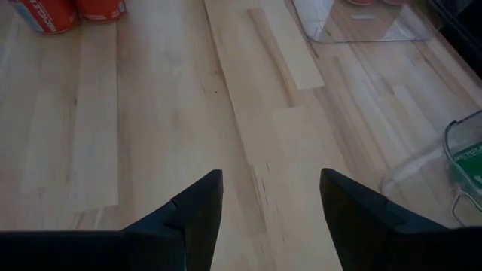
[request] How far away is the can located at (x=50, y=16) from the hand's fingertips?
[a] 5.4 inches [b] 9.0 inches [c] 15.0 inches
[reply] [c] 15.0 inches
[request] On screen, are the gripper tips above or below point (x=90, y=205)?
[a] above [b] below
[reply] [a] above
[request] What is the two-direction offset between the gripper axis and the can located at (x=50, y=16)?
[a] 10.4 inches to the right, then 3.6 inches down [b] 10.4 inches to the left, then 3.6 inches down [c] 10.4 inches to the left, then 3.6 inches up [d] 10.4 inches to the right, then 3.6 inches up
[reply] [c] 10.4 inches to the left, then 3.6 inches up
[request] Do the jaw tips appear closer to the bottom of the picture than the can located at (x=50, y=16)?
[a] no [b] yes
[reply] [b] yes
